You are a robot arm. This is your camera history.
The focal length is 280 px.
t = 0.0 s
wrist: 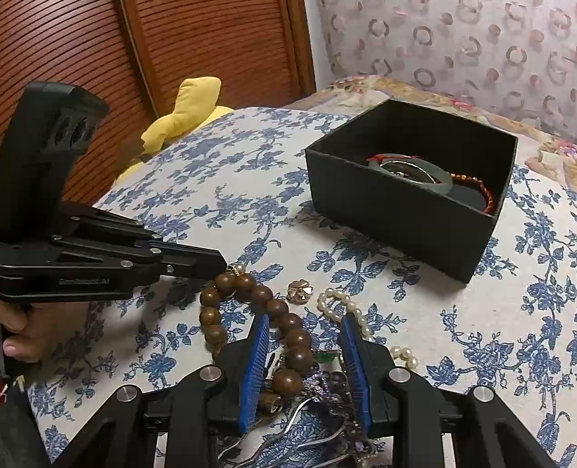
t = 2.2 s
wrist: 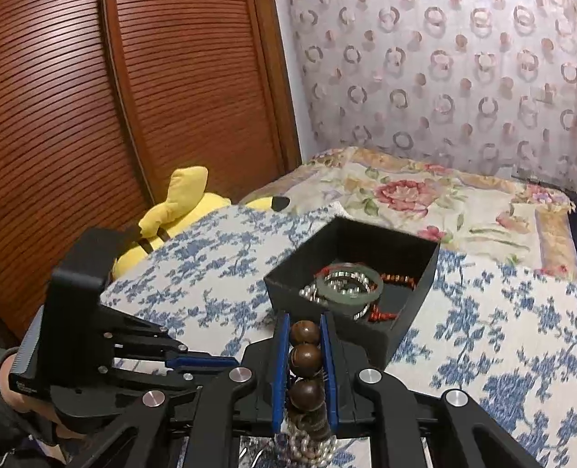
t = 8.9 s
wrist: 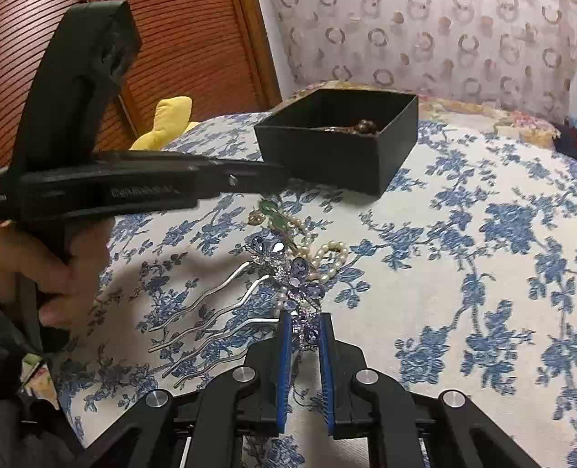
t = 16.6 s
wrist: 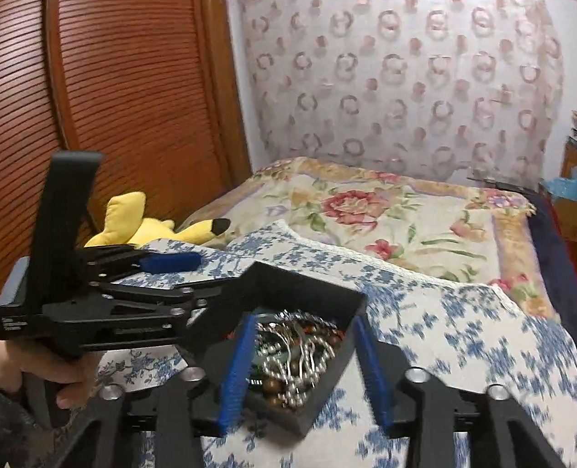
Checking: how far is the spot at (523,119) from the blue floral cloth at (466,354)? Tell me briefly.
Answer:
About 190.5 centimeters, straight-line.
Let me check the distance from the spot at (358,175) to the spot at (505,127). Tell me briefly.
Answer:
Around 115.9 centimeters.
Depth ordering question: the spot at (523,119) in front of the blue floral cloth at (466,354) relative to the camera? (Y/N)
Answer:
N
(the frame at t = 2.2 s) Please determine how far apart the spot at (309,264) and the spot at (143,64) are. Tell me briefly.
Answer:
89.9 centimeters or so.
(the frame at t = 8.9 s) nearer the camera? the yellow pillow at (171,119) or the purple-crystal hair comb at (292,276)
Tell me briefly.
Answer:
That's the purple-crystal hair comb.
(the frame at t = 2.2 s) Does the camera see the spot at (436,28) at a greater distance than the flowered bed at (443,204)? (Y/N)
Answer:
Y
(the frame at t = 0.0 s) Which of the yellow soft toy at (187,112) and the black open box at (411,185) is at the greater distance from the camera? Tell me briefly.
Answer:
The yellow soft toy is more distant.
